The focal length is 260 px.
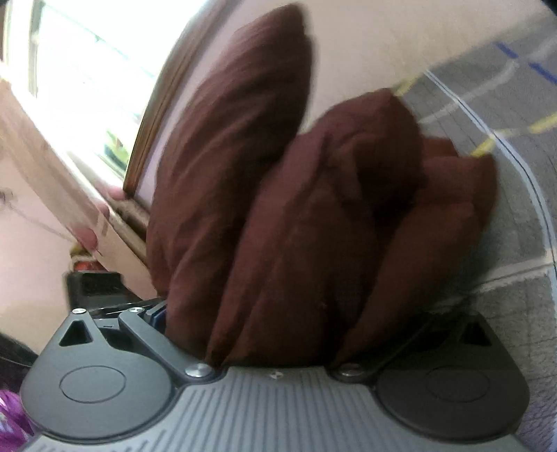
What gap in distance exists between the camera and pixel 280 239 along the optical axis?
0.07m

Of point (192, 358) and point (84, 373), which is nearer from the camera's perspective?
point (84, 373)

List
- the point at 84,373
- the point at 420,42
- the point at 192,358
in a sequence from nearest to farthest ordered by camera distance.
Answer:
the point at 84,373
the point at 192,358
the point at 420,42

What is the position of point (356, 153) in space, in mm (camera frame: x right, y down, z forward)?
(21, -24, 68)

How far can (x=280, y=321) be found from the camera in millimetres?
65

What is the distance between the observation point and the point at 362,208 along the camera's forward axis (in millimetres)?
69

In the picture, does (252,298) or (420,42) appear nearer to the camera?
(252,298)

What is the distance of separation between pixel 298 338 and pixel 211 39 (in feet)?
1.90

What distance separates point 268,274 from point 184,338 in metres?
0.04

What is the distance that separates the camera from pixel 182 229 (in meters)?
0.08

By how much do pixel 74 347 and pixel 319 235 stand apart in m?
0.08

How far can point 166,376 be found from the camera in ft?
0.18

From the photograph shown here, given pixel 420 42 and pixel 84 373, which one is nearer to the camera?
pixel 84 373

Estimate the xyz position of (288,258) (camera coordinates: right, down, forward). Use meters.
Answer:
(0.001, 0.005, 0.066)

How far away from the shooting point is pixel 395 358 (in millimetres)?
66

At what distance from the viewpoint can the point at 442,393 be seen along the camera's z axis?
4.4 centimetres

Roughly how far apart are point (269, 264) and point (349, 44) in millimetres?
547

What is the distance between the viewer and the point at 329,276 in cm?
6.7

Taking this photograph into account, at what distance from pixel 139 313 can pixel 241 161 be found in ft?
0.23

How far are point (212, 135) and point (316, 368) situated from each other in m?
0.09

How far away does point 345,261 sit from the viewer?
6.8 centimetres

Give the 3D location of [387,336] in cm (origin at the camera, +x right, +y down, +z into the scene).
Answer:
(3.2, 2.9, 7.0)

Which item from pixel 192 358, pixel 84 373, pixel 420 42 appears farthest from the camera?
pixel 420 42
